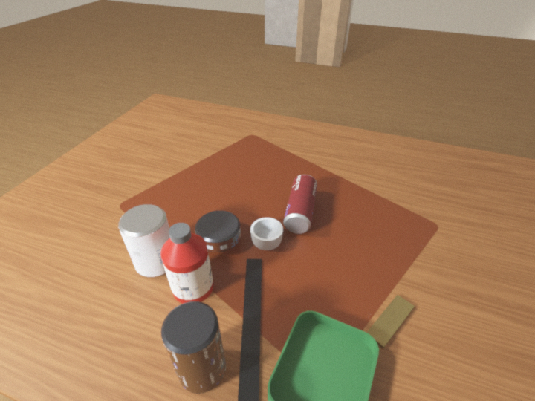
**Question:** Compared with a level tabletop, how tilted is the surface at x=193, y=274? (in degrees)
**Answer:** 90

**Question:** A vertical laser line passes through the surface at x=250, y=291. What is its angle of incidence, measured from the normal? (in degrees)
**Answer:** 0

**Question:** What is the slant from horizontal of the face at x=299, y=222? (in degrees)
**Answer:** 89

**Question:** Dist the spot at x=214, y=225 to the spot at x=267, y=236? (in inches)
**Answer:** 4

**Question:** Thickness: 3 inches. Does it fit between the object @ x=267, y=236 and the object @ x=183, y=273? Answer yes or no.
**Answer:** Yes

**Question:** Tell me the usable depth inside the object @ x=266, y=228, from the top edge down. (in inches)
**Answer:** 1

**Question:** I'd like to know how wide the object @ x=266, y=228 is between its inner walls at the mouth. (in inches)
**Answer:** 2

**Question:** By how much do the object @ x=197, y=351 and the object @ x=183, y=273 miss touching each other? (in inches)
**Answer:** 3

